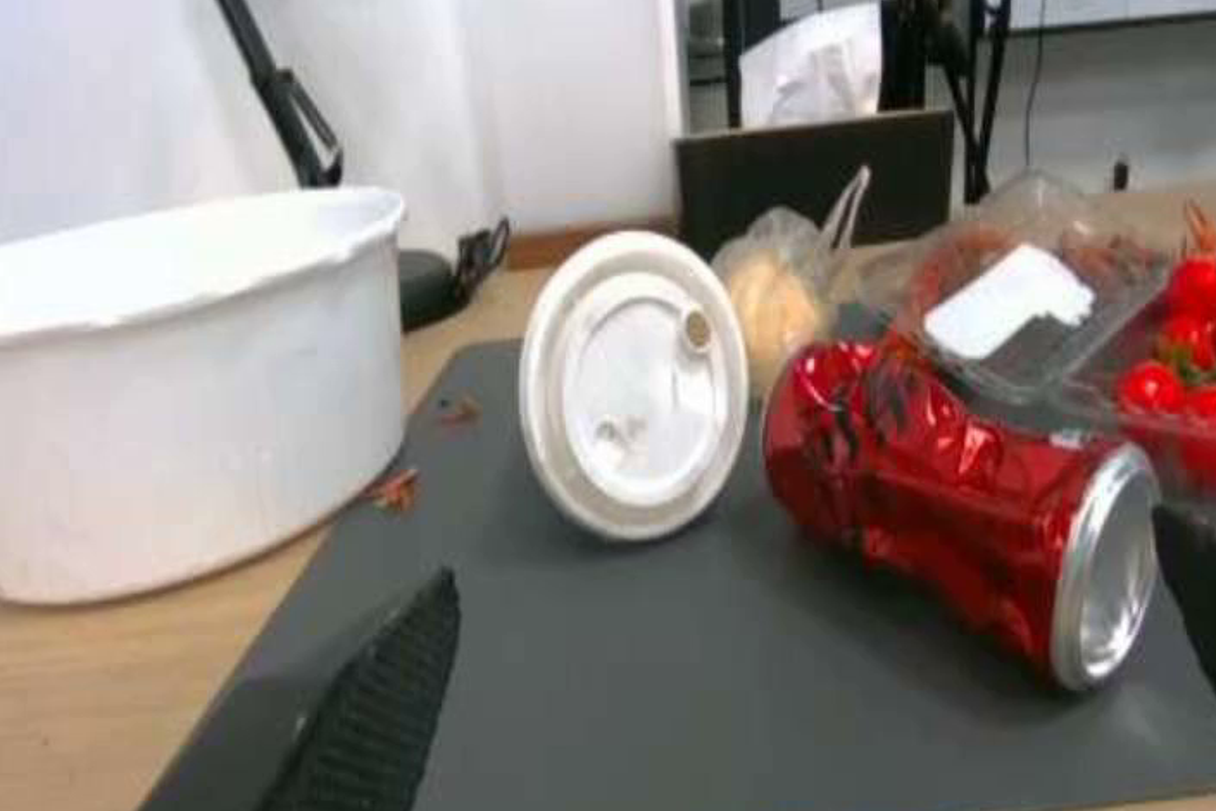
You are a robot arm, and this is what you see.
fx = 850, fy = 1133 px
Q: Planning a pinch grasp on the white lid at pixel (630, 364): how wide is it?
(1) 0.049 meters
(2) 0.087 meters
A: 2
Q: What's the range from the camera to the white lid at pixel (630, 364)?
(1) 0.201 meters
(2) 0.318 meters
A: 2
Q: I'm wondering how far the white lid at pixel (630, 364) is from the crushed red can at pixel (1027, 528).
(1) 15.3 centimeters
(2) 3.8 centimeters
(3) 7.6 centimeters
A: 1
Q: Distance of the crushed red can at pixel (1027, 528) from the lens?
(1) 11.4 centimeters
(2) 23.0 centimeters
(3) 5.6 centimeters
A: 2
